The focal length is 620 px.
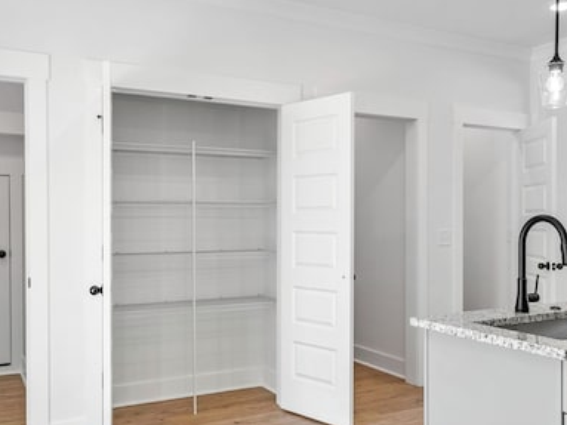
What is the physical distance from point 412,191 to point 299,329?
1484 mm

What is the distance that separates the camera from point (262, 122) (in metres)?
4.69

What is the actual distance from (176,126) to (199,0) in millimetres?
895

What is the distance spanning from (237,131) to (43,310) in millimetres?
1946

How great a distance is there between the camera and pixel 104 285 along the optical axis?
9.86 ft

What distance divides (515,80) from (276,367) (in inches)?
124

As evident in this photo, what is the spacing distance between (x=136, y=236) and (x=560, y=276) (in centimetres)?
367

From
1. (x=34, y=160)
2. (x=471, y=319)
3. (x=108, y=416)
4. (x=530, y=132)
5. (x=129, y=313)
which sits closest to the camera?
(x=471, y=319)

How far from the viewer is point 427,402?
7.47 feet

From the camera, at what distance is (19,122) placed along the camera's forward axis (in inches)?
192

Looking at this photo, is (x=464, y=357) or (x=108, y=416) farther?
(x=108, y=416)

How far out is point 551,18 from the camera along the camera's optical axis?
4.59m

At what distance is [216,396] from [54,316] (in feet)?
4.81

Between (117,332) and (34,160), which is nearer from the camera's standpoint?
(34,160)

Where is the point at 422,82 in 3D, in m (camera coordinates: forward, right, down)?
(4.83, 1.08, -1.01)

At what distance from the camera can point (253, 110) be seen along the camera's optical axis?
4685mm

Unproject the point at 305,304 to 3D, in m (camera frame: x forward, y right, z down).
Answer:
(4.00, 0.14, 0.60)

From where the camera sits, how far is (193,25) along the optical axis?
395 centimetres

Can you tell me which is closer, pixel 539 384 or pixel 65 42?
pixel 539 384

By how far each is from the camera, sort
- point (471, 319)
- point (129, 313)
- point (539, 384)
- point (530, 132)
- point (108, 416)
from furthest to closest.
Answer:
point (530, 132) → point (129, 313) → point (108, 416) → point (471, 319) → point (539, 384)

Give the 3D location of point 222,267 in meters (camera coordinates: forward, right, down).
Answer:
(4.61, -0.46, 0.41)

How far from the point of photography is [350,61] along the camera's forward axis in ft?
14.8

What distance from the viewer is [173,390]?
4414 millimetres
